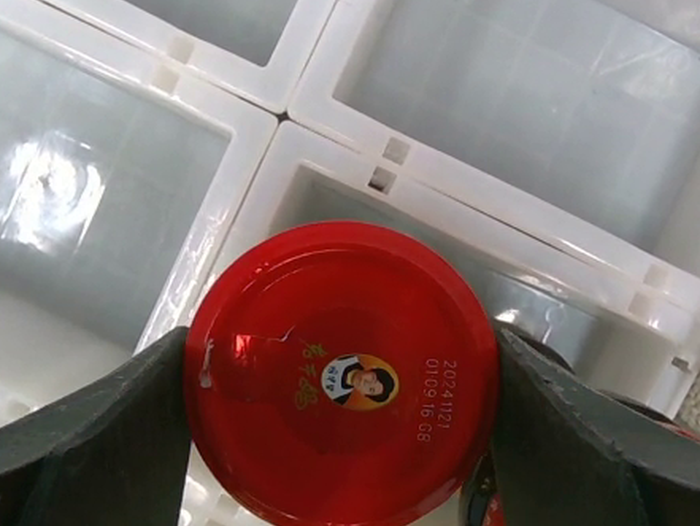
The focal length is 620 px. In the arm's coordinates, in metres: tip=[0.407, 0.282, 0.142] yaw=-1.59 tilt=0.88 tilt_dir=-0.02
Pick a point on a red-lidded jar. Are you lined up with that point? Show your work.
Red-lidded jar: at (340, 363)
Going straight down, the gripper lands at: (344, 342)
Offset right in the image ~ 0.000 m
Offset up in the image ~ -0.001 m
Image right, in the arm's axes = (cos(yaw), sin(yaw)) = (cos(-1.59), sin(-1.59)) = (-0.019, -1.000)
Image up, in the arm's axes = (-sin(yaw), cos(yaw)) = (1.000, -0.019)
Move = offset right * image right + offset up * image up = 0.000 * (-0.019, -1.000) + (-0.001) * (1.000, -0.019) = (-0.001, 0.000) m
Target = tip + move = (0.407, 0.282) + (-0.001, 0.000) = (0.406, 0.282) m
Length of the move = sqrt((-0.001)**2 + 0.000**2) = 0.001 m
Lined up (within 0.02 m)? 0.001 < 0.02, so yes
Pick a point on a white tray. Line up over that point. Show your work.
White tray: at (51, 180)
Going straight down, the gripper lands at: (344, 342)
Offset right in the image ~ -0.123 m
Offset up in the image ~ 0.053 m
Image right, in the arm's axes = (cos(yaw), sin(yaw)) = (cos(-1.59), sin(-1.59)) = (-0.019, -1.000)
Image up, in the arm's axes = (-sin(yaw), cos(yaw)) = (1.000, -0.019)
Move = offset right * image right + offset up * image up = -0.123 * (-0.019, -1.000) + 0.053 * (1.000, -0.019) = (0.055, 0.122) m
Target = tip + move = (0.407, 0.282) + (0.055, 0.122) = (0.462, 0.404) m
Length of the move = sqrt(0.055**2 + 0.122**2) = 0.134 m
Lined up before moving (within 0.02 m)? 0.134 >= 0.02, so no
